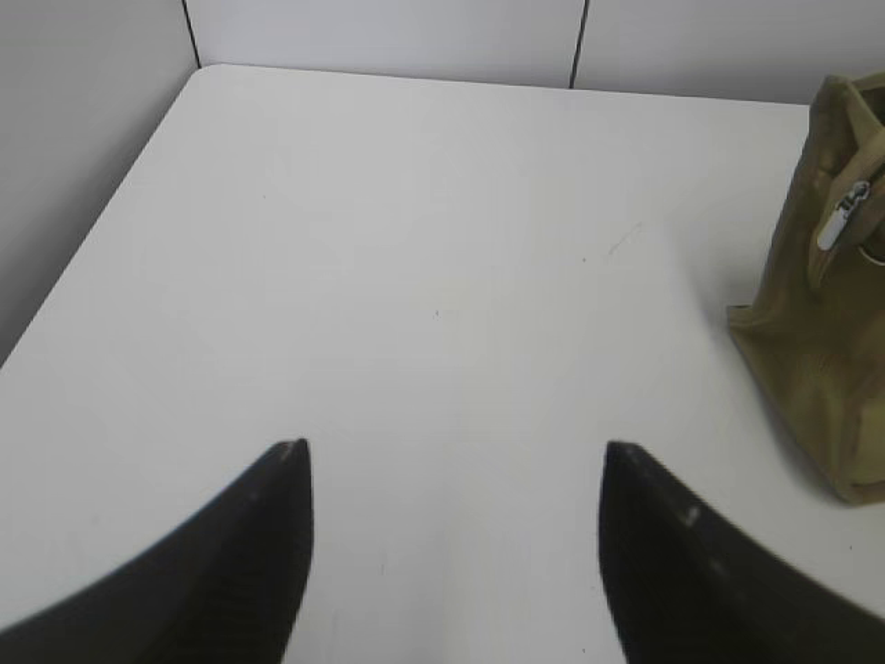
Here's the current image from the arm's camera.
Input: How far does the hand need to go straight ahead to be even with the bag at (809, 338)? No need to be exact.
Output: 0.28 metres
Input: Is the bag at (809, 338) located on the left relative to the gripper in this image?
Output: No
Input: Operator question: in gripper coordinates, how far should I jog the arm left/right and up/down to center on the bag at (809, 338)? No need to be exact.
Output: Right: 0.22 metres; down: 0.09 metres
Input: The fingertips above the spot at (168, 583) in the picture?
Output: Yes
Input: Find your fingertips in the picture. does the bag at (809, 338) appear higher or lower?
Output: Higher
